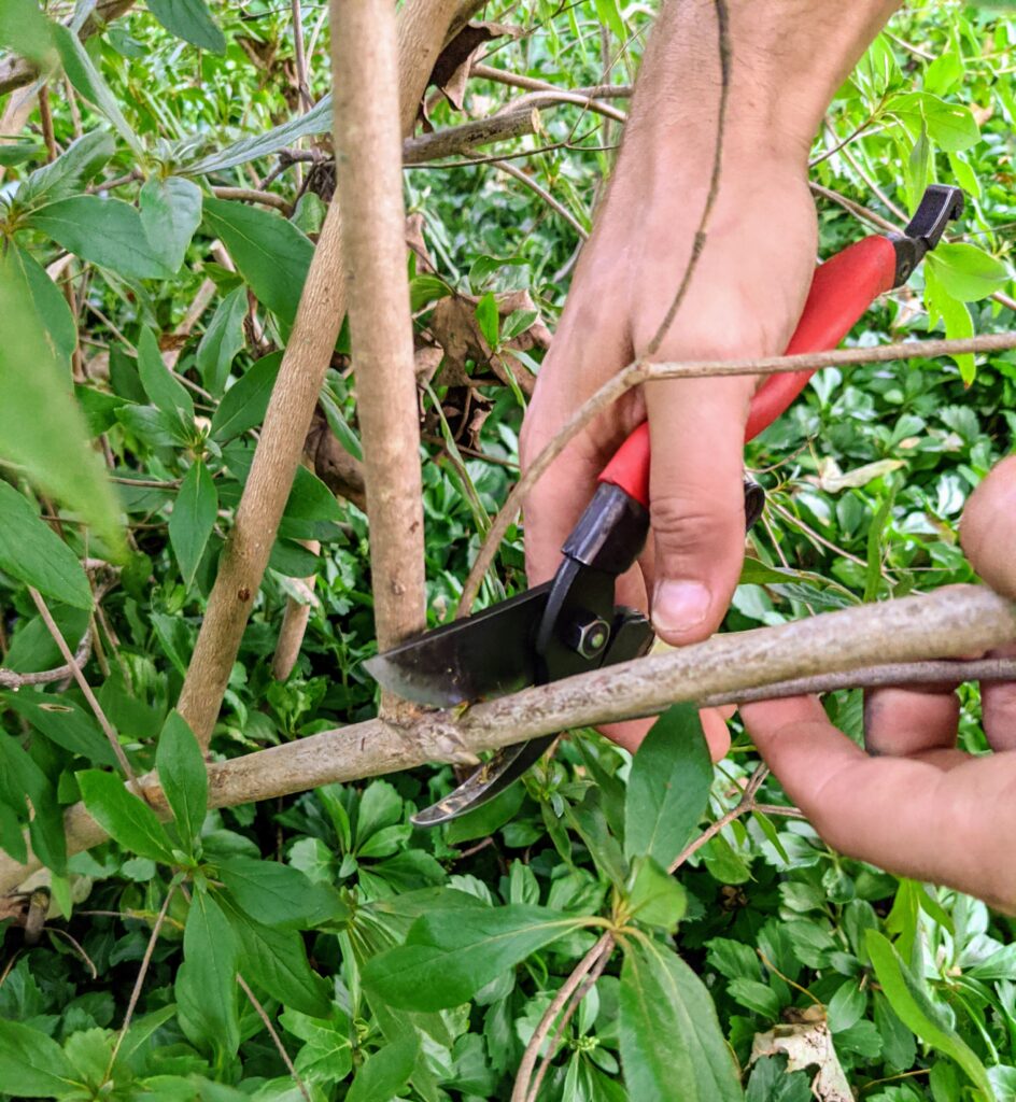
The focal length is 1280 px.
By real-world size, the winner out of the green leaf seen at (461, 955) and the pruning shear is the pruning shear.
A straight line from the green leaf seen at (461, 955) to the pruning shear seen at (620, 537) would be 4.6 in long.
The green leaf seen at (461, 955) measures 0.7 in across.
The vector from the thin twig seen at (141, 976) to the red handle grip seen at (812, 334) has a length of 9.5 in.
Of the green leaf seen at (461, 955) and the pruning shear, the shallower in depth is the green leaf.
